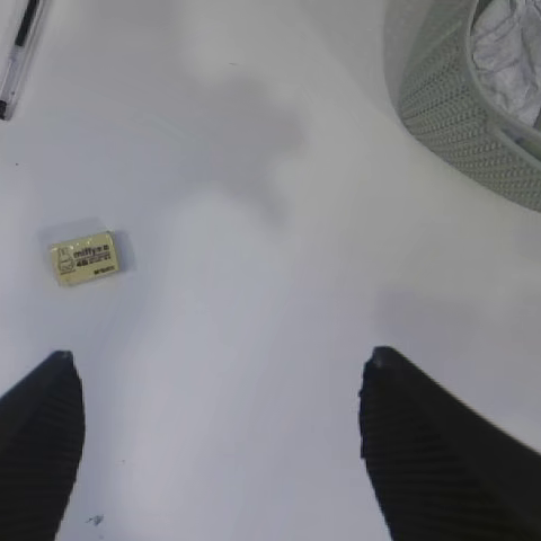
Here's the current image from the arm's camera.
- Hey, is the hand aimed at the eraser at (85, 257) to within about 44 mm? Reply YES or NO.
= NO
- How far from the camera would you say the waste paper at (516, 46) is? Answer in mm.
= 294
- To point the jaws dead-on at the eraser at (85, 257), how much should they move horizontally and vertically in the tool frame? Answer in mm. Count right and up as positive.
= [-67, -48]
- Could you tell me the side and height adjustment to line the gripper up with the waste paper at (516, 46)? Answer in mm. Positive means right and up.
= [+160, +49]
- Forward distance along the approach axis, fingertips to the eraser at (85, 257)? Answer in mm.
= 159
